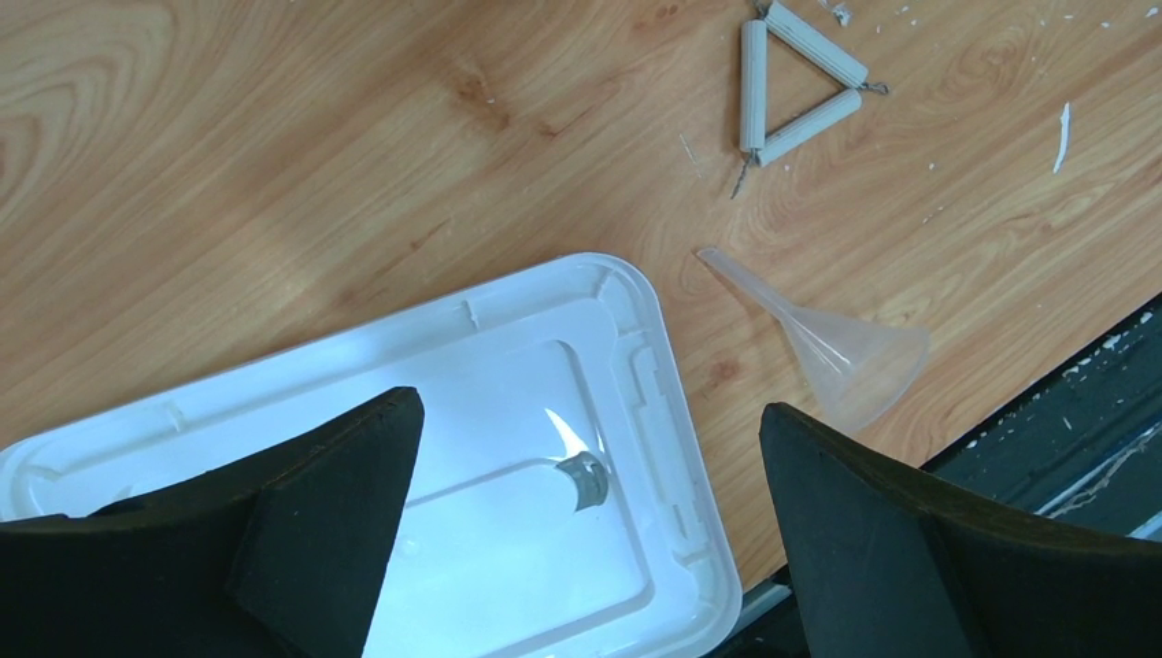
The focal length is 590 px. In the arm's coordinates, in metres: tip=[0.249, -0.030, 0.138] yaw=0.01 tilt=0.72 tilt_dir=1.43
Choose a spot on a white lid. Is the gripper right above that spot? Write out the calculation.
White lid: pixel (535, 357)
Going straight down, the gripper lands at: (556, 333)
Error right in the picture: about -0.010 m
Error up in the picture: about -0.011 m
Picture right, in the arm's axes = (cos(yaw), sin(yaw)) = (cos(0.01), sin(0.01)) = (1.000, 0.010)
Picture up, in the arm's axes = (-sin(yaw), cos(yaw)) = (-0.010, 1.000)
Move = error right * picture right + error up * picture up = -0.010 * (1.000, 0.010) + (-0.011) * (-0.010, 1.000) = (-0.010, -0.011) m
Target = tip + move = (0.249, -0.030) + (-0.010, -0.011) = (0.239, -0.041) m
Distance to move = sqrt((-0.010)^2 + (-0.011)^2) = 0.015 m
Lined up (within 0.02 m)? 0.015 < 0.02, so yes
